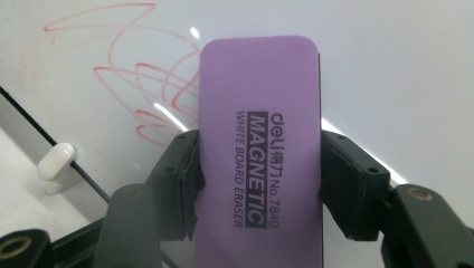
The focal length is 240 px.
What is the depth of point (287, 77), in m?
0.086
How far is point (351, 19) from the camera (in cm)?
12.3
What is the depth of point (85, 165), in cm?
13.3
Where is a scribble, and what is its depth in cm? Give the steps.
Location: (162, 79)
Edge pixels: (107, 89), (169, 30)
Span in the image = sqrt((169 - 107)^2 + (89 - 30)^2) = 86 px
Real span: about 4.8 cm
Depth = focal length * real span / span in the image = 240 * 4.8 / 86 = 13.4 cm
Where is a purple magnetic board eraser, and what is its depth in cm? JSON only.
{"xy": [258, 227], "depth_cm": 8.2}
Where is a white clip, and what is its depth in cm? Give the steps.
Location: (53, 168)
Edge pixels: (40, 177), (72, 161)
Span in the image = sqrt((72 - 40)^2 + (177 - 161)^2) = 36 px
Real span: about 1.8 cm
Depth = focal length * real span / span in the image = 240 * 1.8 / 36 = 12.0 cm
